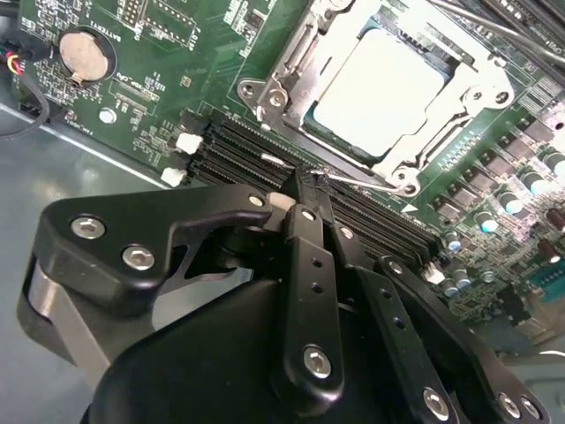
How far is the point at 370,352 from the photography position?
0.079 meters

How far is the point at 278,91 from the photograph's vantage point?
14.7cm

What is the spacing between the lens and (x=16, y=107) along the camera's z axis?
0.162m

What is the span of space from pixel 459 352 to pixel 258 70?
127mm

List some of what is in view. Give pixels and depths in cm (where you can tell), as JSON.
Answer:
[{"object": "cpu cover", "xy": [288, 84], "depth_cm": 14.7}, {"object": "thin wire locking lever", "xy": [371, 182]}, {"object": "coin battery", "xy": [86, 56], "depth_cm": 14.5}]

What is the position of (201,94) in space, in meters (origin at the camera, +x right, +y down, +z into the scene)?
(-0.036, -0.052, 0.157)

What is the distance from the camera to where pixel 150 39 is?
0.476 ft

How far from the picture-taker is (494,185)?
0.559ft

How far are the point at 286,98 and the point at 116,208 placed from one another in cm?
9.3

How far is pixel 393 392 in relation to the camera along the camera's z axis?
0.220 feet

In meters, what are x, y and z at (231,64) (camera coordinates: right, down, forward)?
(-0.021, -0.062, 0.148)

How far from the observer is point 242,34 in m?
0.141

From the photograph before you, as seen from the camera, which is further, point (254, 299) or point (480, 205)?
point (480, 205)

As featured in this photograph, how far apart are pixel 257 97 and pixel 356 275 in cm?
9.4

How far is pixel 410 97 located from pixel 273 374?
12.4 centimetres

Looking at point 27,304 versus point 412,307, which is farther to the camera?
point 412,307

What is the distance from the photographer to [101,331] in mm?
64
